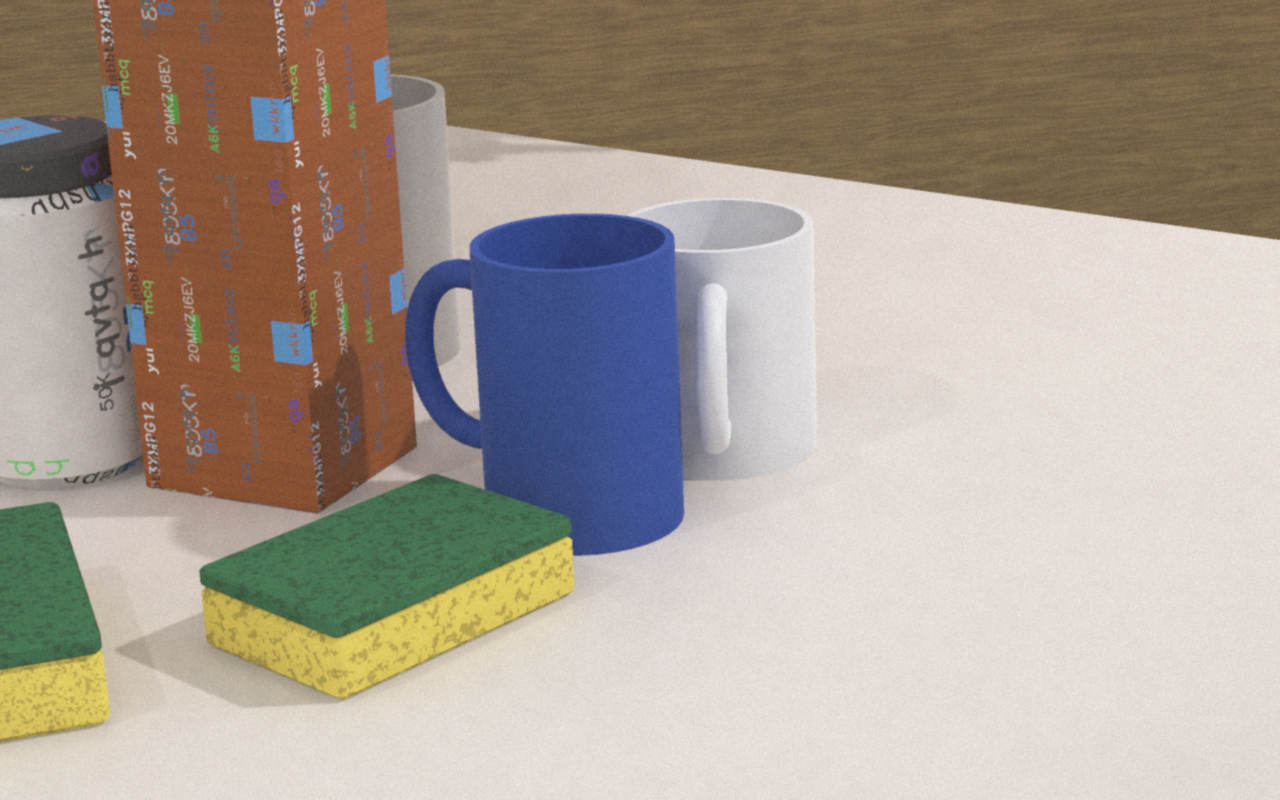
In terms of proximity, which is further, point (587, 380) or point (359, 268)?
point (359, 268)

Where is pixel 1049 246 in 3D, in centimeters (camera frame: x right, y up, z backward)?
(18.3, 6.9, -117.0)

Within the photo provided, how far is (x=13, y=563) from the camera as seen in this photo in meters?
0.799

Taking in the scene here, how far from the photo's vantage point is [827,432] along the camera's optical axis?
959 mm

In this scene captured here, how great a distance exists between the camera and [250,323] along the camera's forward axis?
2.916 feet

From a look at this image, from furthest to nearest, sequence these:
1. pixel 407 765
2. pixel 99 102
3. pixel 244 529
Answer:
1. pixel 99 102
2. pixel 244 529
3. pixel 407 765

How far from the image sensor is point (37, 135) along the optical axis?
3.017 feet

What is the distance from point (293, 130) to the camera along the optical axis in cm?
86.1

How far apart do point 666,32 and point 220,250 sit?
2735mm

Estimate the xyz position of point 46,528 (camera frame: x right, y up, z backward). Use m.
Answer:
(-0.187, -0.041, -0.825)

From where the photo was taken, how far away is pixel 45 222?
0.899 m

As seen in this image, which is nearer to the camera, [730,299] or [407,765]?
[407,765]

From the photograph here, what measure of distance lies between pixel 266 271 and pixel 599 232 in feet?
0.371

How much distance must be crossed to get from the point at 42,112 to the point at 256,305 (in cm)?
261.7

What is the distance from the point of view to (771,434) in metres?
0.918

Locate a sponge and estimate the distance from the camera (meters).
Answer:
(386, 583), 0.779 meters

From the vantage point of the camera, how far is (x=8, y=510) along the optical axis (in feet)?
2.757

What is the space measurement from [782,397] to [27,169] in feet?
0.891
